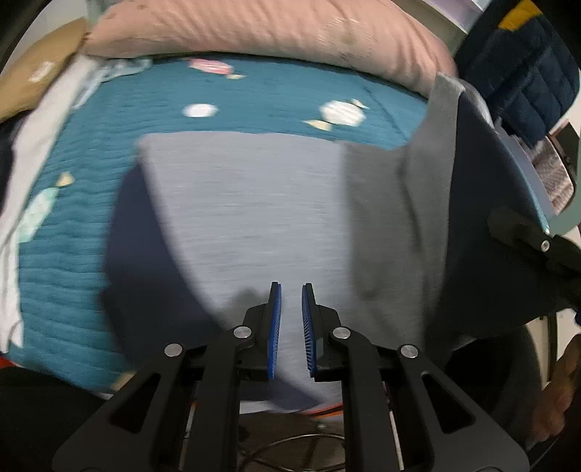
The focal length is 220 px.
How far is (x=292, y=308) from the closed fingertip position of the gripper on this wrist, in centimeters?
1.6

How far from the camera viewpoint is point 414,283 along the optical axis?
164 mm

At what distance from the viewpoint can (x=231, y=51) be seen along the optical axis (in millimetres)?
337

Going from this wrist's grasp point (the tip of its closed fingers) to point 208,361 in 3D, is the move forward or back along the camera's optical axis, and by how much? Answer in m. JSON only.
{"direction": "back", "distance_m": 0.072}

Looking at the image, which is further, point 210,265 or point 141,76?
point 141,76

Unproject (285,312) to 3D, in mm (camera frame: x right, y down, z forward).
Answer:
(-3, 50, 137)

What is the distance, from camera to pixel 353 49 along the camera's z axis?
0.346 m

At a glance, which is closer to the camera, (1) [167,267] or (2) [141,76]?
(1) [167,267]

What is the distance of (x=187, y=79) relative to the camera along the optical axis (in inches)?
11.84

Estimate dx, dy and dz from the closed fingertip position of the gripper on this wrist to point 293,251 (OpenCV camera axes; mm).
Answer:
(2, -22, 26)

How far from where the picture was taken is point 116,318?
13.0cm

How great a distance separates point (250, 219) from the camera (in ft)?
0.509

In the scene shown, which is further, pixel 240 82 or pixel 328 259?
pixel 240 82

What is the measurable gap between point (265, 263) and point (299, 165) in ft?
0.305

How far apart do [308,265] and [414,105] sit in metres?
0.553

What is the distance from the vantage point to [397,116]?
1.236ft

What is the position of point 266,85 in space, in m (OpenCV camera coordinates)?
(-0.041, -0.260, 0.326)

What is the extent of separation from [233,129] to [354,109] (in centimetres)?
22.3

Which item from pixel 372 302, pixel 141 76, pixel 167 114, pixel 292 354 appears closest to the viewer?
pixel 292 354

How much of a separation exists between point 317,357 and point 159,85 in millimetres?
448

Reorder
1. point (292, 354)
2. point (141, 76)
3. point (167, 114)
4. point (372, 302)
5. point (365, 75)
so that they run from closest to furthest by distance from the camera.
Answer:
1. point (292, 354)
2. point (372, 302)
3. point (167, 114)
4. point (141, 76)
5. point (365, 75)

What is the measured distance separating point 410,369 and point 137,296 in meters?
0.173

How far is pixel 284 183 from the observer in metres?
0.176

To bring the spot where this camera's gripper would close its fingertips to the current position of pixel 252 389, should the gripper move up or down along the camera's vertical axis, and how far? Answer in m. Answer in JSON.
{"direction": "down", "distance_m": 0.058}

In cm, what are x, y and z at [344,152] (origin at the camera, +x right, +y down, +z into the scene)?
(5.6, -8.5, 21.6)

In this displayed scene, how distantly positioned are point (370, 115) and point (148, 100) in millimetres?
389

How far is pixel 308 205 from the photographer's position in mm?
175
